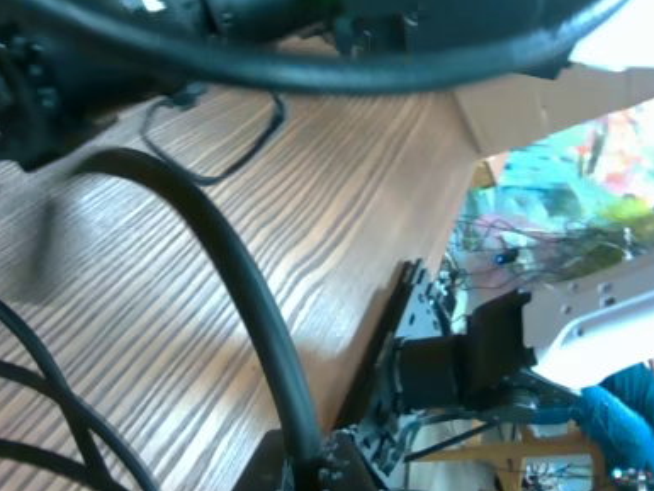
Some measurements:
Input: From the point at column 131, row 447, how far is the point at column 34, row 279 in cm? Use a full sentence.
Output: Taking depth into account, the point at column 131, row 447 and the point at column 34, row 279 are 10.3 cm apart.
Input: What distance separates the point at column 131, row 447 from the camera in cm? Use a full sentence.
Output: The range from the camera to the point at column 131, row 447 is 29.0 cm.
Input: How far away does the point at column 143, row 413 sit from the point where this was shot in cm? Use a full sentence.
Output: From the viewpoint of this photo, the point at column 143, row 413 is 30.1 cm away.
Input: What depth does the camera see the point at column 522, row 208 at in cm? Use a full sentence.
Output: From the viewpoint of this photo, the point at column 522, row 208 is 243.3 cm away.
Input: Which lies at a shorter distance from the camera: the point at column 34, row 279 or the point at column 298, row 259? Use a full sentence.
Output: For the point at column 34, row 279 versus the point at column 298, row 259, closer to the camera is the point at column 34, row 279.
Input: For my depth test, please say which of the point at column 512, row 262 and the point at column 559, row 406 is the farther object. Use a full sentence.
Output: Between the point at column 512, row 262 and the point at column 559, row 406, the one lying at greater depth is the point at column 512, row 262.
